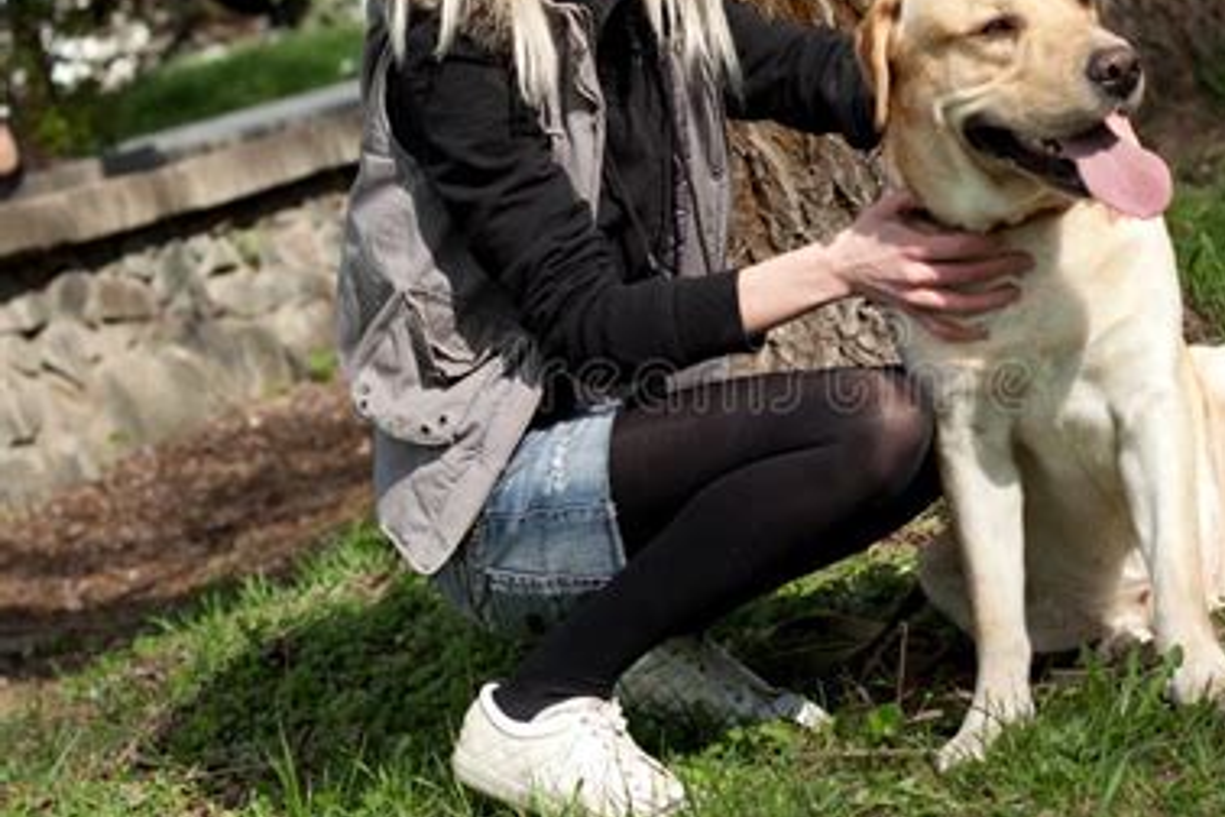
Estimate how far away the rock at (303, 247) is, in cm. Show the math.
Edges: (274, 249), (340, 249)
Real size ≈ 25.0 cm
Size in the image = 340 - 274 = 66 px
Focal length ≈ 2360 px
Distance from the camera = focal length · real size / size in the image = 2360 · 25.0 / 66 = 893.9 cm
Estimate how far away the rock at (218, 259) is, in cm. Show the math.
Edges: (198, 257), (244, 257)
Real size ≈ 16.8 cm
Size in the image = 244 - 198 = 46 px
Distance from the camera = focal length · real size / size in the image = 2360 · 16.8 / 46 = 861.9 cm
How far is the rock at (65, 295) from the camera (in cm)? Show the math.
Edges: (74, 271), (74, 319)
Real size ≈ 16.5 cm
Size in the image = 319 - 271 = 48 px
Distance from the camera = focal length · real size / size in the image = 2360 · 16.5 / 48 = 811.2 cm
